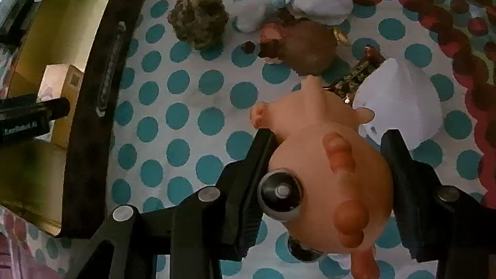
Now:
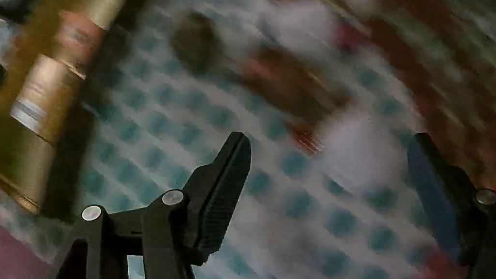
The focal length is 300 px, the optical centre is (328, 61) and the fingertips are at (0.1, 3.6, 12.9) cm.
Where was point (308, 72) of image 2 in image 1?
[327, 30]
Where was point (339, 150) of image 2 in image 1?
[375, 106]
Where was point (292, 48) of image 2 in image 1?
[306, 8]
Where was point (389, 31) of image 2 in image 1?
out of view
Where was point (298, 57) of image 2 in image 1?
[313, 17]
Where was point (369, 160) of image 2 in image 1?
[408, 112]
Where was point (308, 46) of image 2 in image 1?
[322, 4]
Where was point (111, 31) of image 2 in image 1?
[112, 29]
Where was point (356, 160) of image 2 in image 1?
[394, 114]
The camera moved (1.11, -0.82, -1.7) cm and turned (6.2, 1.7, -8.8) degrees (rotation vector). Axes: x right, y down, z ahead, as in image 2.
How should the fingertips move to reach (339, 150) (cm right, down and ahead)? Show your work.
Match in image 1: (375, 106)
Lens distortion: small
With the camera's turn undone = (375, 106) rotated by (-6.2, -1.7, 8.8) degrees = (357, 146)
Disparity in x = 357 - 339 = 18 px
Pixels from centre = 357 - 328 = 29 px
Depth = (focal length · move right - pixels from centre · move ahead) / disparity = (300 · 1.11 - 29 · (-1.7)) / 18 = (333 - (-49.3)) / 18 = 382.3 / 18 = 21.2 cm
Right of the camera ≈ 0.8 cm
Down from the camera ≈ 6.5 cm
From the fingertips = (right, down, depth) - fingertips = (0.8, 6.5, 21.2) - (0.1, 3.6, 12.9) = (0.7, 2.9, 8.3) cm
Between the fingers? no
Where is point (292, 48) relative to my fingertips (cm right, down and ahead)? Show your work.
Match in image 1: (306, 8)
Lens distortion: small
With the camera's turn undone = (306, 8) rotated by (-6.2, -1.7, 8.8) degrees = (303, 37)
Disparity in x = 303 - 292 = 11 px
Pixels from centre = 303 - 328 = -25 px
Depth = (focal length · move right - pixels from centre · move ahead) / disparity = (300 · 1.11 - (-25) · (-1.7)) / 11 = (333 - 42.5) / 11 = 290.5 / 11 = 26.4 cm
Right of the camera = (x - centre x) · depth / focal length = (292 - 328) · 26.4 / 300 = -3.2 cm
Down from the camera = (y - centre y) · depth / focal length = (48 - 61) · 26.4 / 300 = -1.1 cm
From the fingertips = (right, down, depth) - fingertips = (-3.2, -1.1, 26.4) - (0.1, 3.6, 12.9) = (-3.3, -4.7, 13.5) cm
Between the fingers? no
